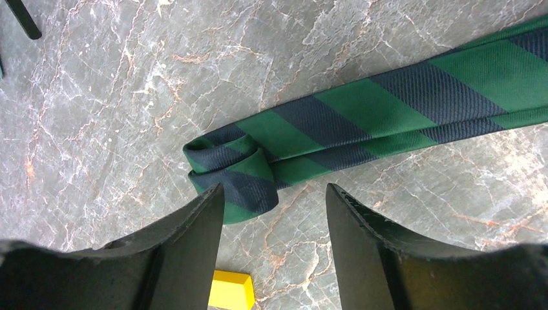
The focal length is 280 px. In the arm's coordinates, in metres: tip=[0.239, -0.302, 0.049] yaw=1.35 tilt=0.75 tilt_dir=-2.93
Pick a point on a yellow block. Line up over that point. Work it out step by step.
Yellow block: pixel (231, 295)
Going straight down, the gripper lands at: (292, 176)
Gap right in the picture ≈ -0.050 m
Gap up in the picture ≈ -0.101 m
Picture right, in the arm's axes = (cos(yaw), sin(yaw)) = (cos(1.35), sin(1.35)) = (0.219, 0.976)
Picture up, in the arm's axes = (-sin(yaw), cos(yaw)) = (-0.976, 0.219)
Move = gap right · picture right + gap up · picture up = -0.050 · (0.219, 0.976) + (-0.101) · (-0.976, 0.219) = (0.088, -0.071) m
New position = tip + move = (0.239, -0.302) + (0.088, -0.071) = (0.327, -0.373) m
Length of the move = √(0.088² + (-0.071)²) = 0.113 m
Already lined up (within 0.02 m)? 0.113 ≥ 0.02, so no
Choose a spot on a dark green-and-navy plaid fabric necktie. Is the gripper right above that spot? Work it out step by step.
Dark green-and-navy plaid fabric necktie: pixel (470, 93)
Going straight down, the gripper lands at: (292, 176)
Gap right in the picture ≈ 0.088 m
Gap up in the picture ≈ 0.050 m
Picture right, in the arm's axes = (cos(yaw), sin(yaw)) = (cos(1.35), sin(1.35)) = (0.219, 0.976)
Picture up, in the arm's axes = (-sin(yaw), cos(yaw)) = (-0.976, 0.219)
Move = gap right · picture right + gap up · picture up = 0.088 · (0.219, 0.976) + 0.050 · (-0.976, 0.219) = (-0.030, 0.097) m
New position = tip + move = (0.239, -0.302) + (-0.030, 0.097) = (0.209, -0.205) m
Length of the move = √((-0.030)² + 0.097²) = 0.102 m
Lined up (within 0.02 m)? 0.102 ≥ 0.02, so no
